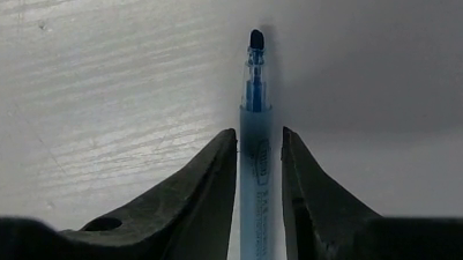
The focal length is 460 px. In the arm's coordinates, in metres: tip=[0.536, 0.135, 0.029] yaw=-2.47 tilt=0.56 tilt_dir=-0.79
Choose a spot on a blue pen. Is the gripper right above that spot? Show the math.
Blue pen: pixel (255, 116)
Going straight down, the gripper lands at: (257, 139)
Offset right in the image ≈ -0.001 m
Offset up in the image ≈ 0.008 m
Image right, in the arm's axes = (cos(yaw), sin(yaw)) = (cos(-2.47), sin(-2.47)) = (-0.783, -0.622)
Image up, in the arm's axes = (-sin(yaw), cos(yaw)) = (0.622, -0.783)
Move = offset right × image right + offset up × image up = -0.001 × (-0.783, -0.622) + 0.008 × (0.622, -0.783) = (0.006, -0.006) m
New position = tip + move = (0.536, 0.135) + (0.006, -0.006) = (0.542, 0.129) m
Length of the move = √(0.006² + (-0.006)²) = 0.008 m
Lined up (within 0.02 m)? 0.008 < 0.02, so yes
